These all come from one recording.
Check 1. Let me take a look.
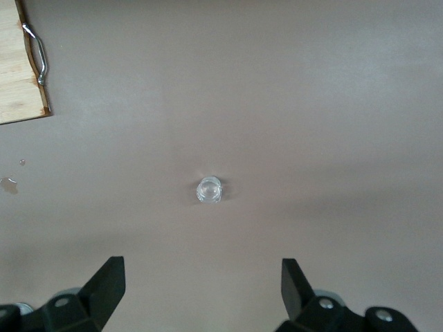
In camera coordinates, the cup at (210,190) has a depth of 22.0 inches.
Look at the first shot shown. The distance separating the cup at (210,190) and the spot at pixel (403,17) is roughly 20.1 inches.
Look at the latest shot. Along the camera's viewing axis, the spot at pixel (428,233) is 23.2 inches out.
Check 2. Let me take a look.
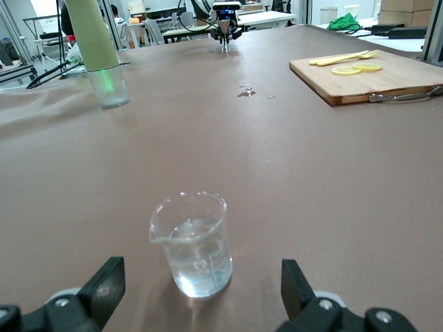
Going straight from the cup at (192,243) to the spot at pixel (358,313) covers 4.3 inches.
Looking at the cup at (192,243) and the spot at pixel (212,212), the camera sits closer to the cup at (192,243).
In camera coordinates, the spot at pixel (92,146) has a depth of 16.9 inches.
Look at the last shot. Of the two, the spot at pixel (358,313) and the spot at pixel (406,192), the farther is the spot at pixel (406,192).
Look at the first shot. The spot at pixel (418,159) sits 22.1 inches from the camera.
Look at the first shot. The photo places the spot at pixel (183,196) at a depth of 22.9 inches.
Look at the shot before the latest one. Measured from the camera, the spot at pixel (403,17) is 20.3 inches away.
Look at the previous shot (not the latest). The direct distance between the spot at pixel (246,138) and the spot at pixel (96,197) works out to 13.8 inches.
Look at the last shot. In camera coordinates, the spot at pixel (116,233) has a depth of 9.8 inches.
